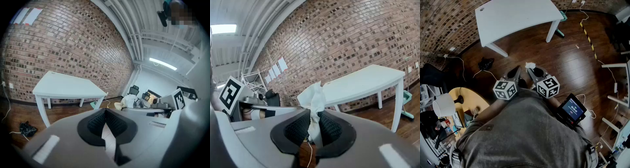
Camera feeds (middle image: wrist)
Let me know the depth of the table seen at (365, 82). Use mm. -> 457 mm
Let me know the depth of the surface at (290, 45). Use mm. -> 1136 mm
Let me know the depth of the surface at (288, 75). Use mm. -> 1396 mm
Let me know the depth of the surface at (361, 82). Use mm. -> 489 mm
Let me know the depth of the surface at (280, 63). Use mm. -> 1379 mm
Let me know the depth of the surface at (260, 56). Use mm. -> 1692 mm
